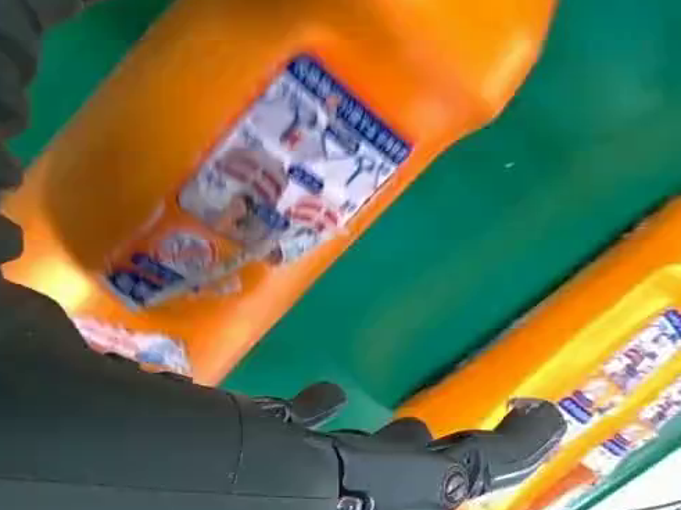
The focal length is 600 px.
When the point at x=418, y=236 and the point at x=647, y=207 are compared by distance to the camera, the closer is the point at x=418, y=236.
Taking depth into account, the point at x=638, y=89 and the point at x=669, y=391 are 202 mm apart.
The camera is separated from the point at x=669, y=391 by 353 mm.
